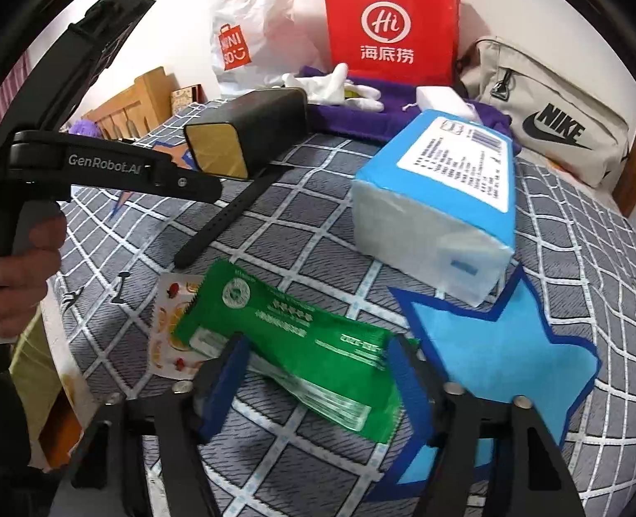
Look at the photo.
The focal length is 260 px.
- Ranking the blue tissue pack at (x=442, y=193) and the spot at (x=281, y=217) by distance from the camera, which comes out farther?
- the spot at (x=281, y=217)
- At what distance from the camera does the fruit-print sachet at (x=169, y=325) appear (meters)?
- 0.123 m
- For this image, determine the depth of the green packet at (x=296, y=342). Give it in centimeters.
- 11.6 cm
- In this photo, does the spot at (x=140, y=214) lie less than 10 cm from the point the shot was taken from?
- no
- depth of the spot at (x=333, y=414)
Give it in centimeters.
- 10.0 cm
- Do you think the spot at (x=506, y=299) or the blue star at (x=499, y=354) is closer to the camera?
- the blue star at (x=499, y=354)
